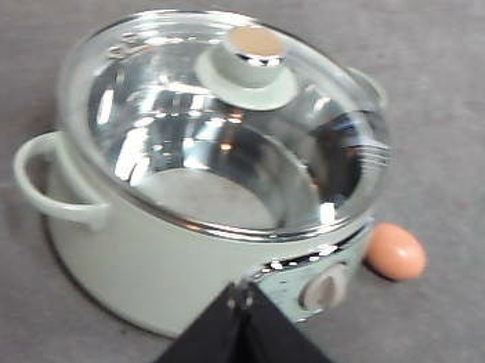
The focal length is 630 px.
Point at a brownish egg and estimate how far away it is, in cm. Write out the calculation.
Location: (394, 253)
Edge pixels: (385, 275), (407, 231)
Size in the image = sqrt((407 - 385)^2 + (275 - 231)^2) = 49 px
Physical size: about 4.2 cm
Depth = focal length * physical size / size in the image = 630 * 4.2 / 49 = 54.0 cm
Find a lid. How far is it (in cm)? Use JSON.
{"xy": [213, 156], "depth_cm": 56.2}
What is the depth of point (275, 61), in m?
0.400
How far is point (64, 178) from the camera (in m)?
0.396
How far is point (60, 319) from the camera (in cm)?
45.2
